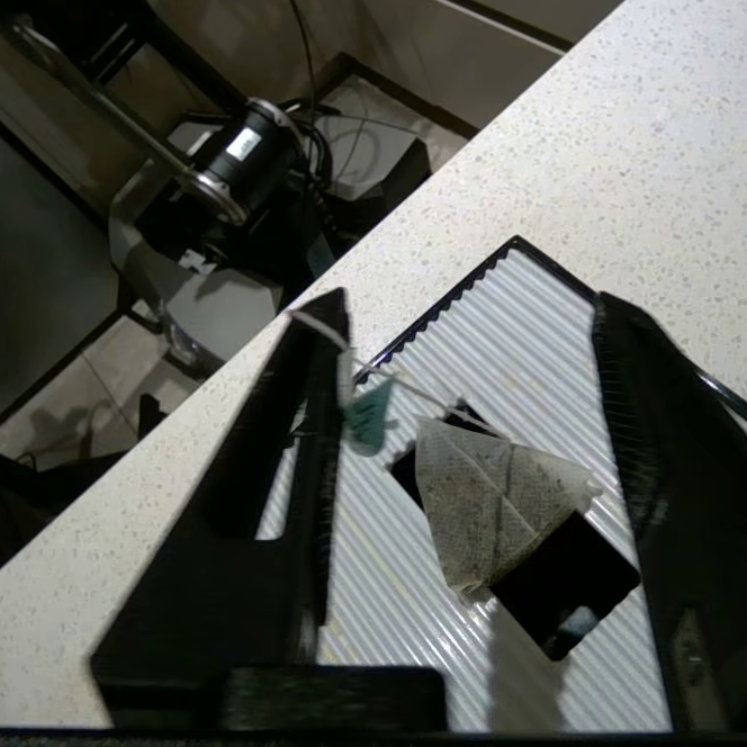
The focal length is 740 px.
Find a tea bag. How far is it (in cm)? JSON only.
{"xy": [501, 492], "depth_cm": 19.4}
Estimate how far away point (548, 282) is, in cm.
22.7
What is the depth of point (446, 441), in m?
0.208
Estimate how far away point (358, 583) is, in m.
0.196
